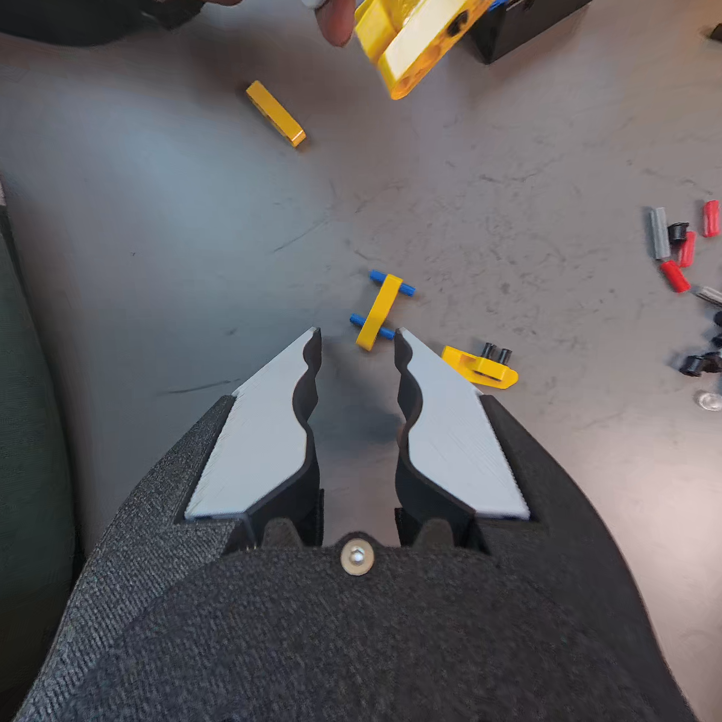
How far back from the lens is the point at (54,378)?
Approximately 175 mm.
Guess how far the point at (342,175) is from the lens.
Approximately 162 mm.
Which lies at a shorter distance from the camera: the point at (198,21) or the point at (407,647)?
The point at (407,647).
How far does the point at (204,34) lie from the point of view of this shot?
Approximately 169 mm.
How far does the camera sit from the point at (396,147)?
Approximately 159 mm.
